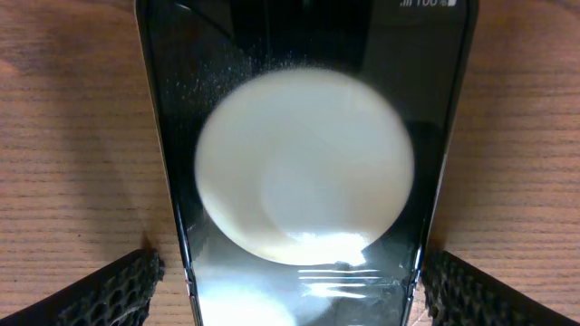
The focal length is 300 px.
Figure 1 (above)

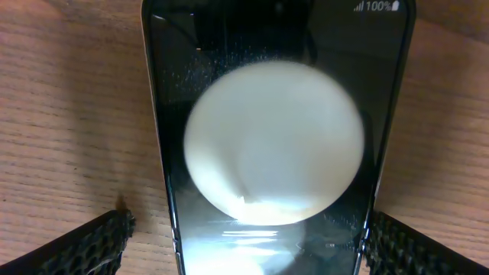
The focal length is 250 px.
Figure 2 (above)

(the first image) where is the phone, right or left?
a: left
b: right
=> b
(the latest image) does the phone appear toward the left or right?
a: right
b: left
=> a
